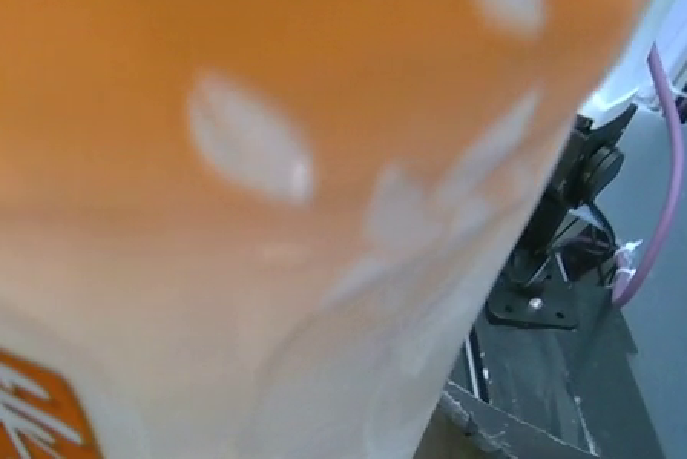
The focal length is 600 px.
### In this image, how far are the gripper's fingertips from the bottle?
4.4 inches

